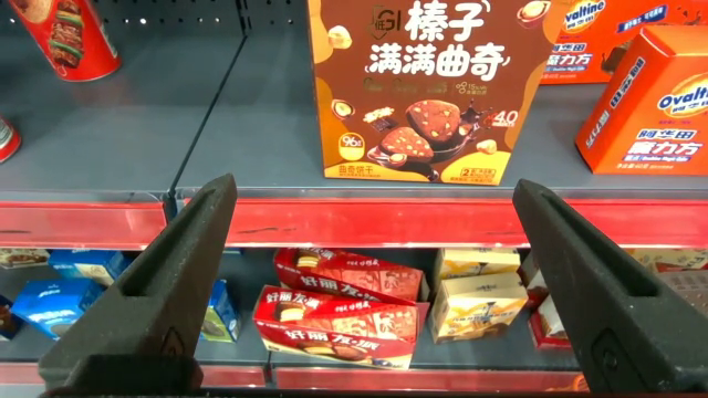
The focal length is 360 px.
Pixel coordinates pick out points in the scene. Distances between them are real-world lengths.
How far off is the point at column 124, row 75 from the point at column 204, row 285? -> 42.1 centimetres
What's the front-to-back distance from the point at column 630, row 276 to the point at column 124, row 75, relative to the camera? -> 33.2 centimetres
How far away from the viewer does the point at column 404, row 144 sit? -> 25.0 centimetres
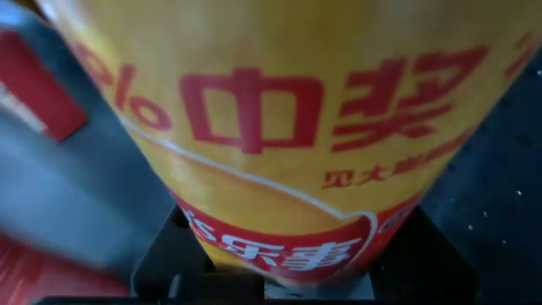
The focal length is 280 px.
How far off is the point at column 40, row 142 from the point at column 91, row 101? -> 10.2 centimetres
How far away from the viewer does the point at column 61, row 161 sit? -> 41.6 centimetres
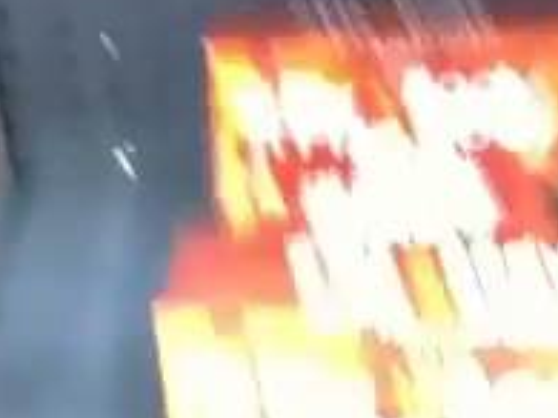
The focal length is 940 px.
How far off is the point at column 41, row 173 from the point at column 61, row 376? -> 15.2 centimetres
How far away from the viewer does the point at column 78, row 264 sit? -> 50.4 centimetres
